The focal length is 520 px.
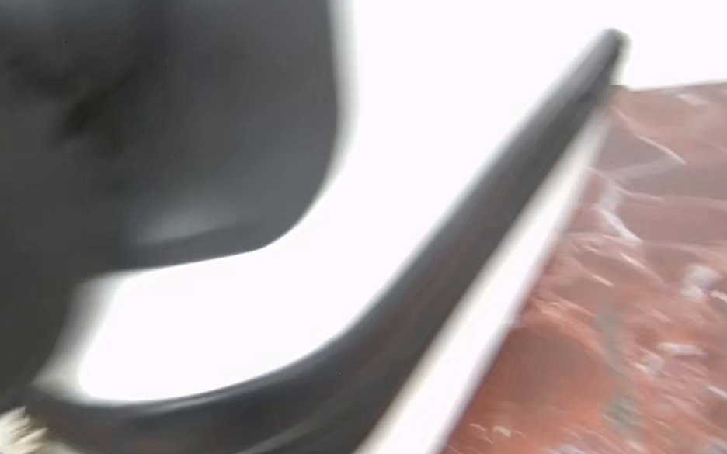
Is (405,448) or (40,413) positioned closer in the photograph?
(40,413)

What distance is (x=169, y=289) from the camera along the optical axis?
0.09m

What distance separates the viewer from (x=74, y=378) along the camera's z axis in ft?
0.27

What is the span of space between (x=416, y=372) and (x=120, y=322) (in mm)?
92

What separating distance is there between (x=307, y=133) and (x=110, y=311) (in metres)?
0.04

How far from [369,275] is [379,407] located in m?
0.04

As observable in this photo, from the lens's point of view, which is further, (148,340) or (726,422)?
(726,422)

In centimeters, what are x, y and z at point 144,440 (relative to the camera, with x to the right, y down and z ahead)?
(-3.9, 3.6, 8.6)

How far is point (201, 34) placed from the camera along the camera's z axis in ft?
0.26

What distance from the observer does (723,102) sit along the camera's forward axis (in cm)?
54.3

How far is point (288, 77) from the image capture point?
87 millimetres

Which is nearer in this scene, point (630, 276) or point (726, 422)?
point (726, 422)

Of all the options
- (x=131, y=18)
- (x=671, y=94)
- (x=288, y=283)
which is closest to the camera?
(x=131, y=18)

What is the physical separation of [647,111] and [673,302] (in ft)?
0.79

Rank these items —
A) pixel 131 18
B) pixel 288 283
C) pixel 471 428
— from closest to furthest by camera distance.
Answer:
1. pixel 131 18
2. pixel 288 283
3. pixel 471 428

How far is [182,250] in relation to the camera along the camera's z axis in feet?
0.29

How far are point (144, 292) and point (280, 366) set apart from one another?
1.08 inches

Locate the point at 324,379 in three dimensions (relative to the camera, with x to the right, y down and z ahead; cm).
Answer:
(-0.8, 2.7, 10.1)

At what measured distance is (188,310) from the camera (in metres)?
0.09

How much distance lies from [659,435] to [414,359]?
0.17 m

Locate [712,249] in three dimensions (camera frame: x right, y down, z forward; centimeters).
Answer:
(18.8, 1.7, 38.3)

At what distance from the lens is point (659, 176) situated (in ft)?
1.49

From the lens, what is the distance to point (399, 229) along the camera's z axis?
12.3 cm
